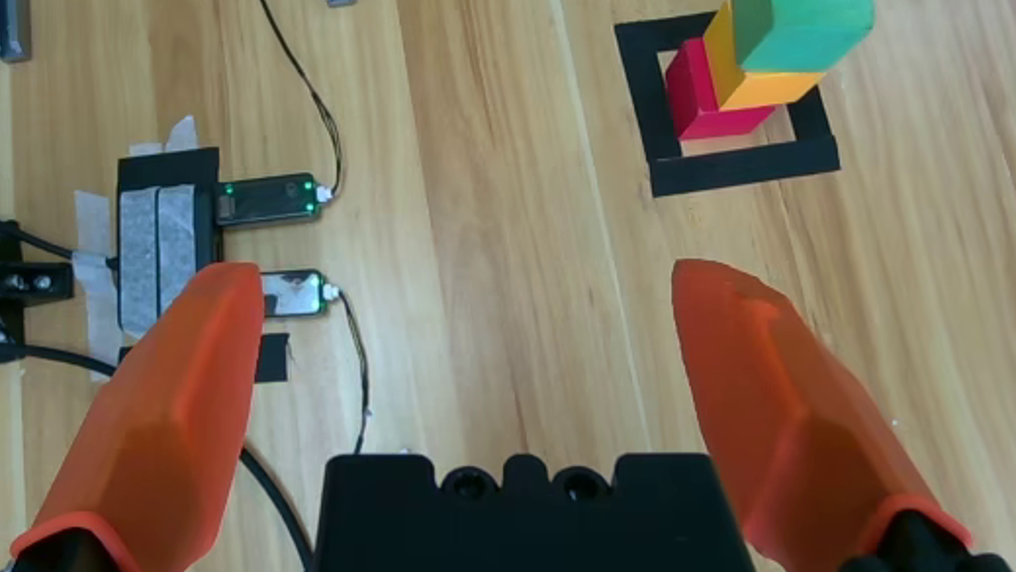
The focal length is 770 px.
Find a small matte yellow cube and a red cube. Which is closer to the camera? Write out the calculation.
Small matte yellow cube: pixel (740, 91), depth ≈ 34.8 cm
Red cube: pixel (688, 81), depth ≈ 38.5 cm
Comparison: 34.8 < 38.5
Closer to the camera: small matte yellow cube
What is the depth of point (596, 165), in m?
0.413
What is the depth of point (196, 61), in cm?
43.2
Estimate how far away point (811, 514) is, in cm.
10.7
